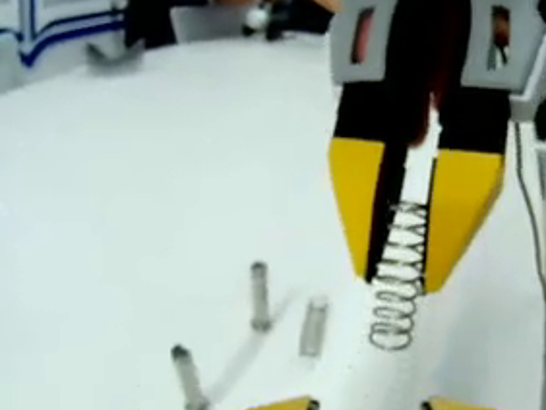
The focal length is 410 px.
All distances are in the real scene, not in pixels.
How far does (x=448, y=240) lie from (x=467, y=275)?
0.273 m

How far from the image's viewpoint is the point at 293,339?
289 millimetres

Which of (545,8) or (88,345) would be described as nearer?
(545,8)

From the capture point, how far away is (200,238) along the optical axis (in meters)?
0.394

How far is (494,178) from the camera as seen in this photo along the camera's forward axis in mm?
107

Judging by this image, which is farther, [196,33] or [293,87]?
[196,33]

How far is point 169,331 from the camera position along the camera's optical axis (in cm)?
29.3

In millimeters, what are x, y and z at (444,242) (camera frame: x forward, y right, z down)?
(115, 51, 11)

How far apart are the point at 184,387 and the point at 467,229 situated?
184 mm

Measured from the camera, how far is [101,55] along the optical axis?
0.992 m

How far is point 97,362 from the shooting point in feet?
0.859

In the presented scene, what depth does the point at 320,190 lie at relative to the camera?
1.592 feet

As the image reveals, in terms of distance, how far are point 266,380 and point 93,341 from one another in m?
0.134

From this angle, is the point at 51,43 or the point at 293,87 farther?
the point at 51,43

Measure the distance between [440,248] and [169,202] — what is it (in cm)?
37.7

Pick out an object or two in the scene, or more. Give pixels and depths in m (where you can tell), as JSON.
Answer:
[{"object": "pins", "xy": [262, 296], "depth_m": 0.280}, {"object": "spring", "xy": [395, 287]}]

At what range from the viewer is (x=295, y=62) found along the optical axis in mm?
1162

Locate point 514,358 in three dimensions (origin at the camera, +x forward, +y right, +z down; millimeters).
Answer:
(260, 180, 121)
